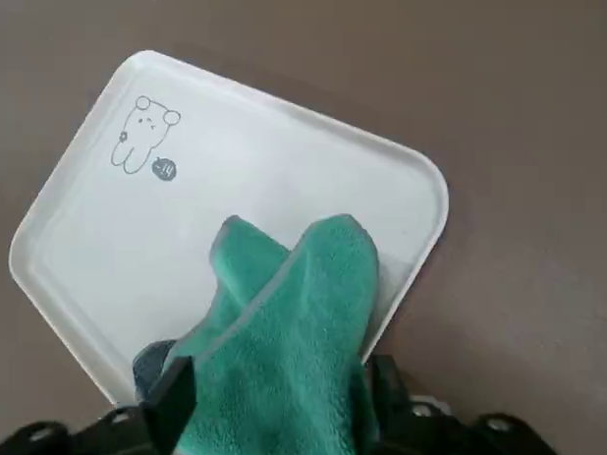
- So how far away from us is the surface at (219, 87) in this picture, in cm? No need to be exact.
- Approximately 29 centimetres
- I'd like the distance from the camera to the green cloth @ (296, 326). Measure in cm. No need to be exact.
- Approximately 16 centimetres
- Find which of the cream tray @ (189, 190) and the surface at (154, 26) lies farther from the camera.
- The surface at (154, 26)
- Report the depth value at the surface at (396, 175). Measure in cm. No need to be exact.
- Approximately 21 centimetres
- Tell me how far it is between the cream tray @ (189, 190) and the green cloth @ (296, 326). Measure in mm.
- Approximately 152 millimetres
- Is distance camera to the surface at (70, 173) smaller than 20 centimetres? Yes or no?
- No
